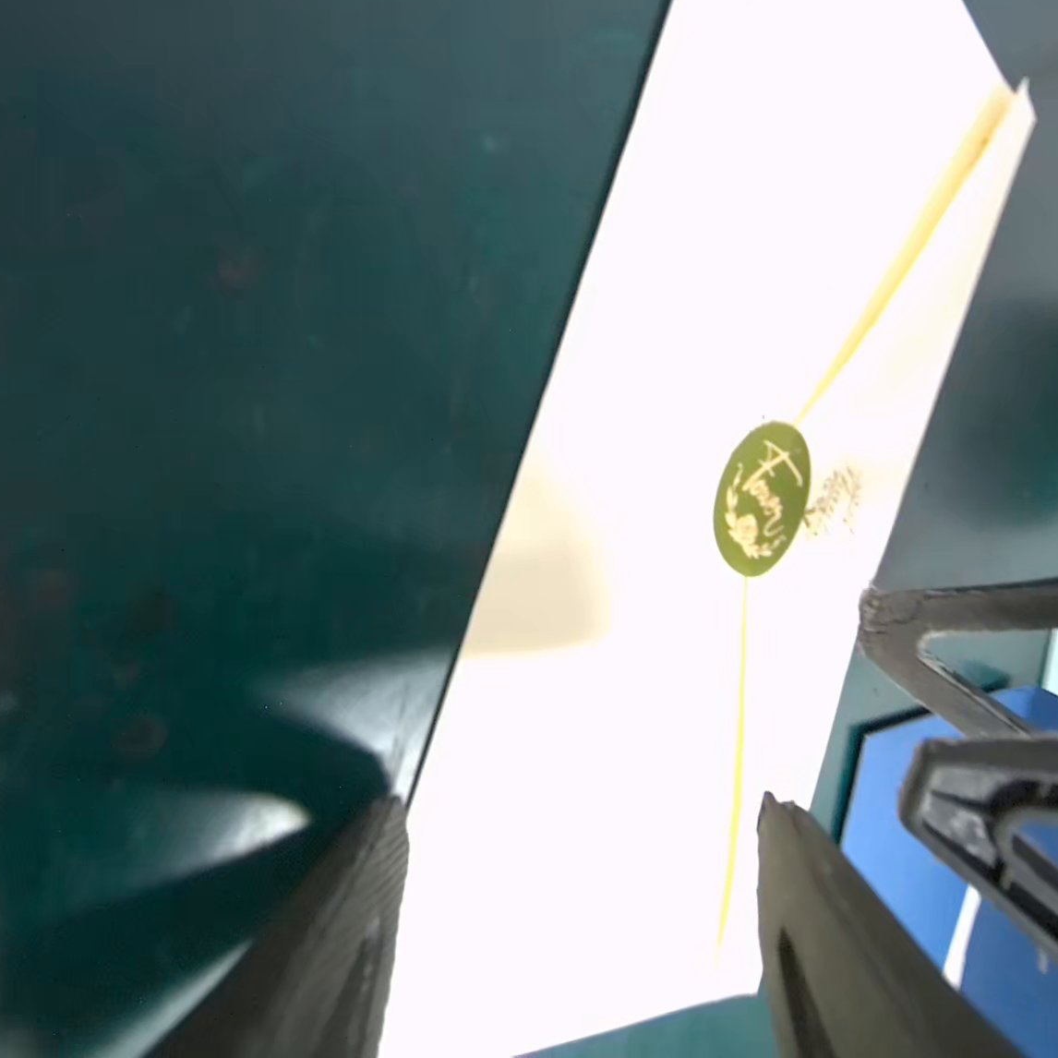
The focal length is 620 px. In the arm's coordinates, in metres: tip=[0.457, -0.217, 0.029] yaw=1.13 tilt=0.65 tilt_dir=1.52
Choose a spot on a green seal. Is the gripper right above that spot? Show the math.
Green seal: at (761, 496)
Where the gripper would land: (535, 776)
Gap right in the picture ≈ 0.054 m
Gap up in the picture ≈ 0.040 m
Picture right, in the arm's axes = (cos(yaw), sin(yaw)) = (cos(1.13), sin(1.13)) = (0.427, 0.904)
Picture up, in the arm's axes = (-sin(yaw), cos(yaw)) = (-0.904, 0.427)
Move = gap right × picture right + gap up × picture up = 0.054 × (0.427, 0.904) + 0.040 × (-0.904, 0.427) = (-0.013, 0.066) m
Goal = tip + move = (0.457, -0.217) + (-0.013, 0.066) = (0.444, -0.151) m
Length of the move = √((-0.013)² + 0.066²) = 0.067 m
Lined up (within 0.02 m)? 0.067 ≥ 0.02, so no
